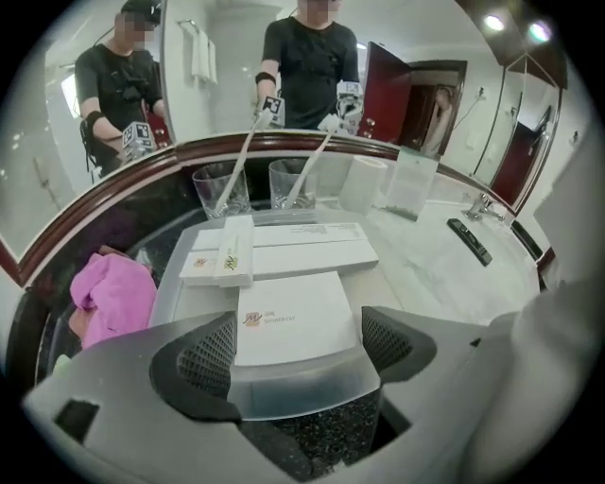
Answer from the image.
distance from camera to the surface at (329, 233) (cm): 15.2
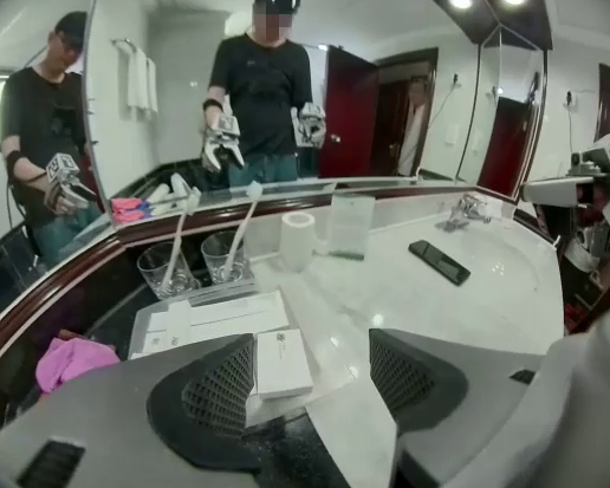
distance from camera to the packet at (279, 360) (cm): 16.9
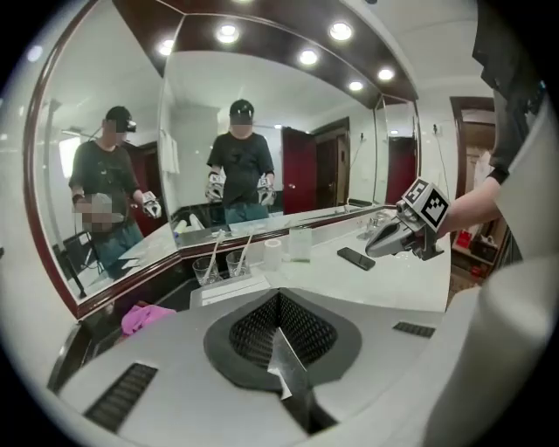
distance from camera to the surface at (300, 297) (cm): 9.1
